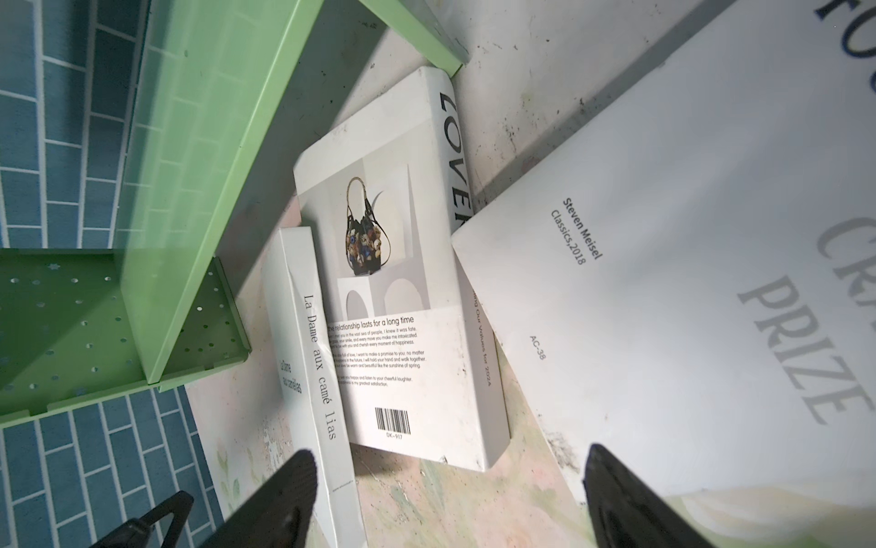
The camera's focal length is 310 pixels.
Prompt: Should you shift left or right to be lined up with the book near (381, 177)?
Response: left

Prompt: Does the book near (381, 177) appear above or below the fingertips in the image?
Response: above

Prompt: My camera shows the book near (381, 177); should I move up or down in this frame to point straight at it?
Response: up

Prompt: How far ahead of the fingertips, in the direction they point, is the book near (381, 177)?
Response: 190 millimeters

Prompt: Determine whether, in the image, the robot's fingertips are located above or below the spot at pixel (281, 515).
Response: above

